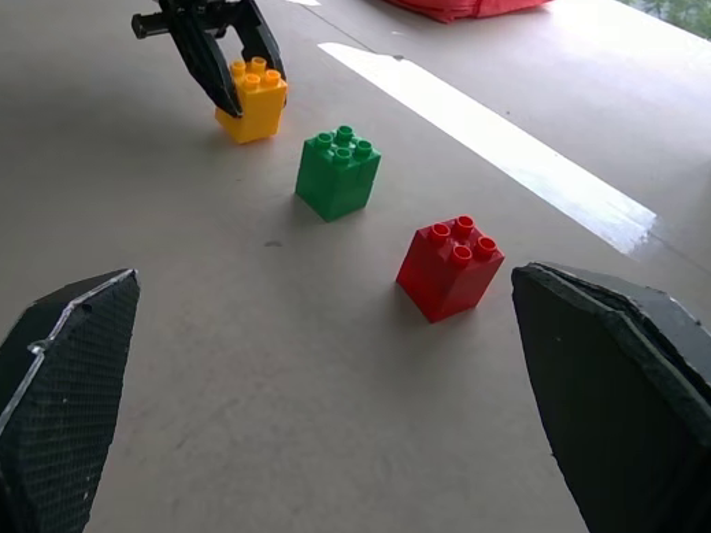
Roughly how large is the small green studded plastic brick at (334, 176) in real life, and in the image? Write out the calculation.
True size ≈ 5.1 cm
Edges: (323, 218), (349, 127)
Apparent size = √((349 − 323)² + (218 − 127)²) = 95 px
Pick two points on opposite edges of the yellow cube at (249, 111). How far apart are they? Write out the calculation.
True size ≈ 5.1 cm
Edges: (242, 142), (261, 60)
Apparent size = √((261 − 242)² + (142 − 60)²) = 84 px
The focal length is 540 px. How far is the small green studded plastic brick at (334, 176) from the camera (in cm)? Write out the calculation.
Distance = focal length × true size ÷ apparent size = 540 × 5.1 ÷ 95 = 29.0 cm
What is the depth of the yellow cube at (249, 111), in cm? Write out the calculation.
Distance = focal length × true size ÷ apparent size = 540 × 5.1 ÷ 84 = 32.8 cm
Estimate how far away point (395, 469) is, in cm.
20.0
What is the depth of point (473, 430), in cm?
21.5
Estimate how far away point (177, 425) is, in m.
0.203
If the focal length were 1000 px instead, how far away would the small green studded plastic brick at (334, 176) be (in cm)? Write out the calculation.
Distance = focal length × true size ÷ apparent size = 1000 × 5.1 ÷ 95 = 53.7 cm
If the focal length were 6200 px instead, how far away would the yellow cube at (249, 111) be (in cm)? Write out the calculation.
Distance = focal length × true size ÷ apparent size = 6200 × 5.1 ÷ 84 = 376.4 cm
